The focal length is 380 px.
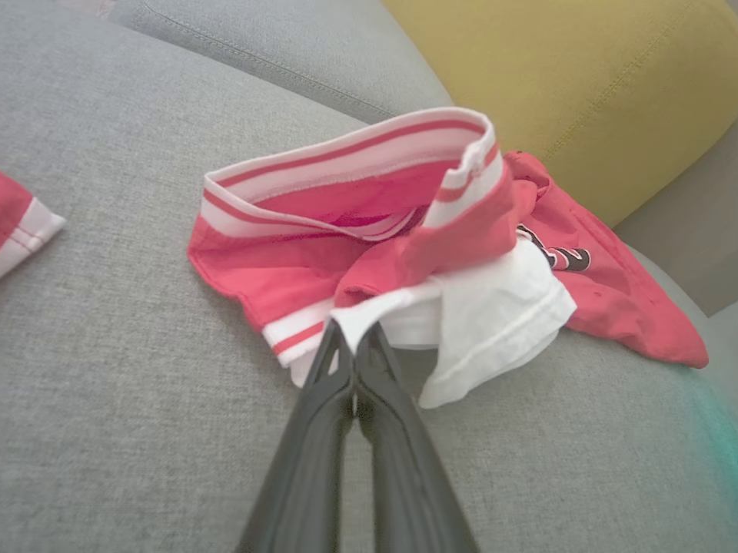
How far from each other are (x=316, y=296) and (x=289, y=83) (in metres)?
0.420

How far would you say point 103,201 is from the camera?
15.0 centimetres

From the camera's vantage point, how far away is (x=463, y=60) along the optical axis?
80.9cm

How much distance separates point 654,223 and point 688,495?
660 mm

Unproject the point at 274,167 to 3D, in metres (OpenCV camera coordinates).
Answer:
(-0.035, -0.040, 0.139)

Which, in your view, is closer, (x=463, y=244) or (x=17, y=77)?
(x=463, y=244)

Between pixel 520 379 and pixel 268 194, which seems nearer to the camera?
pixel 268 194

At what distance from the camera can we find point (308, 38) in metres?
0.508

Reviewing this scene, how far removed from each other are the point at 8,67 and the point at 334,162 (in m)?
0.187

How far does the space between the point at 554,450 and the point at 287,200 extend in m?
0.176

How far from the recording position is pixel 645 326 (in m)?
0.313

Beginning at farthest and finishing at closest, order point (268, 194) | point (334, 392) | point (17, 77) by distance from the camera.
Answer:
point (17, 77) > point (268, 194) > point (334, 392)

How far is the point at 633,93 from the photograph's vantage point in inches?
21.41

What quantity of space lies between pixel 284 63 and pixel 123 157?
1.203ft

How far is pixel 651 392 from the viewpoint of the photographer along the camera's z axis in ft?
0.890

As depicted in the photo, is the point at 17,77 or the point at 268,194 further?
the point at 17,77

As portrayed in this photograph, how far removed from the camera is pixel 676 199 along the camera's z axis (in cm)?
70.7

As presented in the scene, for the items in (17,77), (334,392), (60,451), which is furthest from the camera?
(17,77)

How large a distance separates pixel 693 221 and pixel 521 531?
2.518 ft

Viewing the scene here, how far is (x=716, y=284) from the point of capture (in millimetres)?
704

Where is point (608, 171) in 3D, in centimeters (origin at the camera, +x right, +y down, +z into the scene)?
(39.7, -17.4, 64.0)

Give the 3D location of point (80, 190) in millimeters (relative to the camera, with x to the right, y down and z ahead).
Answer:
(-118, -35, 148)

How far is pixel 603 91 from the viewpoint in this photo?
553 mm
